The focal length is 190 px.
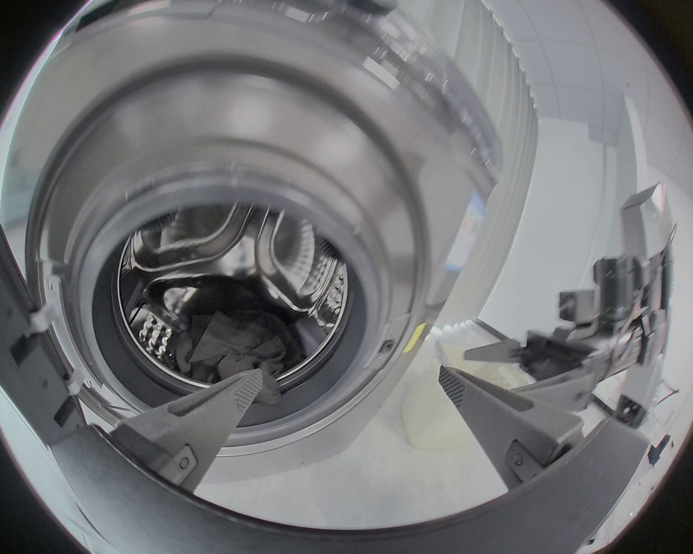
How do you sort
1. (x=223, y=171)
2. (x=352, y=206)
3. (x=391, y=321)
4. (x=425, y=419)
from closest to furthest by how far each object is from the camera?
(x=223, y=171)
(x=352, y=206)
(x=391, y=321)
(x=425, y=419)

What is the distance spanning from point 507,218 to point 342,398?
196.5 centimetres

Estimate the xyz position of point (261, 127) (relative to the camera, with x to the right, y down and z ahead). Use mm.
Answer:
(-53, -93, 92)

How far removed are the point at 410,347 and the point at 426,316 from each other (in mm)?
59

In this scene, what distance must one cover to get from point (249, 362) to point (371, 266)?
11.94 inches

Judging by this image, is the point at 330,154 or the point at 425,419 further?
the point at 425,419

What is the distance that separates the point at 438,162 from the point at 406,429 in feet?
2.62

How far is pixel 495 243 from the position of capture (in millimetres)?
1362

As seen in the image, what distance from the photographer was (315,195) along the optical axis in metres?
0.13

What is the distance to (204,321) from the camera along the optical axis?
0.34 meters

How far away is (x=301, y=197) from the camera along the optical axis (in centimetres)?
12.1

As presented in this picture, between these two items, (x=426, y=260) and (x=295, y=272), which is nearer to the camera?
(x=426, y=260)

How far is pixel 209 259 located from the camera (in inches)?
13.51

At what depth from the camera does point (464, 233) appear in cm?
22.9

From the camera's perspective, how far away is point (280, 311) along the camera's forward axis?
0.48 metres

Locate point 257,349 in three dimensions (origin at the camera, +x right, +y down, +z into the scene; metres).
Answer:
(-0.173, 0.144, 0.332)

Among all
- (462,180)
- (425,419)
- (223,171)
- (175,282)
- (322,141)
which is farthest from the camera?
(425,419)

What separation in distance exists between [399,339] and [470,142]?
274mm

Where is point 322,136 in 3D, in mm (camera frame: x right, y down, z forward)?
(-16, -96, 110)

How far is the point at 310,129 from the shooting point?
10.5 cm

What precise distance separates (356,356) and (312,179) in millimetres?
211

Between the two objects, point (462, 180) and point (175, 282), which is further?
point (175, 282)

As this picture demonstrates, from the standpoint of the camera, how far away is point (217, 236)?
32.9cm
